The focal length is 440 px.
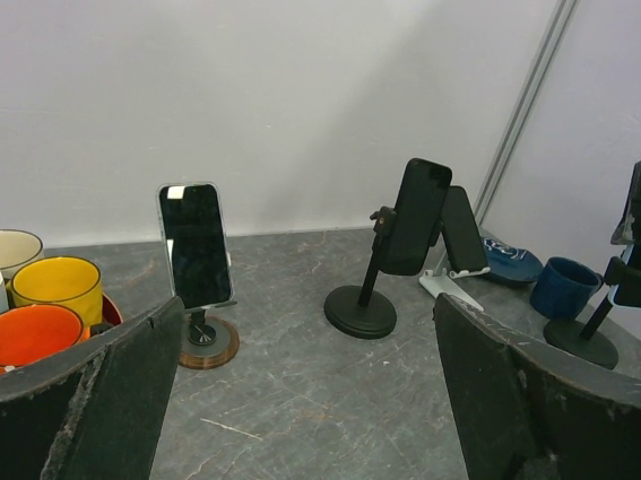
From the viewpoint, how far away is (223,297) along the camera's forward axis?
1.738 ft

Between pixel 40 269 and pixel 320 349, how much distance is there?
0.354 metres

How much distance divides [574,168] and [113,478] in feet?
3.326

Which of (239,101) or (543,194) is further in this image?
(543,194)

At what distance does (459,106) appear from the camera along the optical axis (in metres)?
0.933

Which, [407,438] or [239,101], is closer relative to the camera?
[407,438]

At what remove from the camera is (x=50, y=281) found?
0.497m

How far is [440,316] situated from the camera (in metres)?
0.139

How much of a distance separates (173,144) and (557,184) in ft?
2.551

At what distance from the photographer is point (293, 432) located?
48.0 cm

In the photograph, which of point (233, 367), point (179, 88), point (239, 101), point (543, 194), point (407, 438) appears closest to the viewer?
point (407, 438)

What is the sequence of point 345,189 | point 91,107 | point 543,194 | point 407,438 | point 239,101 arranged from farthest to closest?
1. point 543,194
2. point 345,189
3. point 239,101
4. point 91,107
5. point 407,438

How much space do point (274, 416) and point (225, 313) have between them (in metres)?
0.181

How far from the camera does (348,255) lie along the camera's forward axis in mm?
830

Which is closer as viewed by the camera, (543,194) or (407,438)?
(407,438)

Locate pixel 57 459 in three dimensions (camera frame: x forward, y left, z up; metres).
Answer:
(0.076, 0.047, -0.039)

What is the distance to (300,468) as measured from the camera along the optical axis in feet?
1.456

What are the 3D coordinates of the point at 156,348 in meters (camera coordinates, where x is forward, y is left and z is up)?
(0.124, 0.046, -0.031)

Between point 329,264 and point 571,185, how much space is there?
21.33 inches

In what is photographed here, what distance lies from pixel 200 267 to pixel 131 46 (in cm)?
34.3

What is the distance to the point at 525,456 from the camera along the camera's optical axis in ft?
0.275

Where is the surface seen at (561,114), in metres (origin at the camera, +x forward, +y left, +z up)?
(0.931, -0.502, 0.261)

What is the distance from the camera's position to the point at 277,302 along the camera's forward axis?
0.669 m
